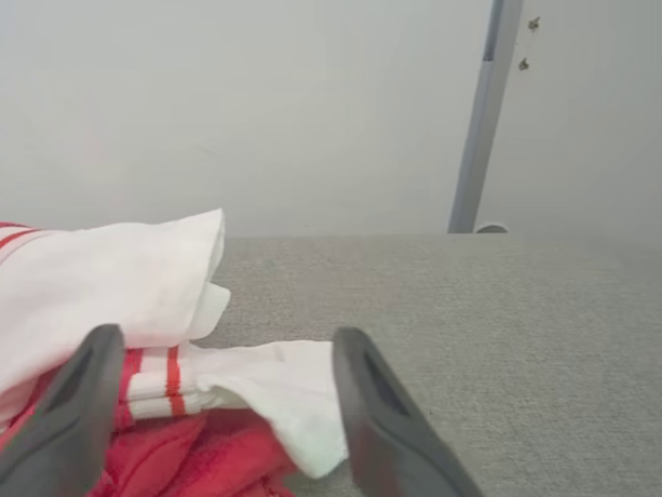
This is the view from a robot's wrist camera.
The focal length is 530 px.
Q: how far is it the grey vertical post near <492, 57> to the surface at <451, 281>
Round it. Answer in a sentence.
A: The surface at <451, 281> lies at a distance from the grey vertical post near <492, 57> of about 28 centimetres.
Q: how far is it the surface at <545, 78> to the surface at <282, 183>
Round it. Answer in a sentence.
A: The surface at <282, 183> lies at a distance from the surface at <545, 78> of about 27 centimetres.
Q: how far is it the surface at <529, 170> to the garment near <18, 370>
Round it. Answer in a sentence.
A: The garment near <18, 370> lies at a distance from the surface at <529, 170> of about 55 centimetres.
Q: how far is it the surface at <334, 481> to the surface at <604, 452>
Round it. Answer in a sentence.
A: The surface at <604, 452> lies at a distance from the surface at <334, 481> of about 11 centimetres.
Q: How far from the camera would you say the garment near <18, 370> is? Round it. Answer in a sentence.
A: Seen from the camera, the garment near <18, 370> lies at a depth of 15 centimetres.
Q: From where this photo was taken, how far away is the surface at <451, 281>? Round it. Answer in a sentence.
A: The z-distance from the camera to the surface at <451, 281> is 33 centimetres.
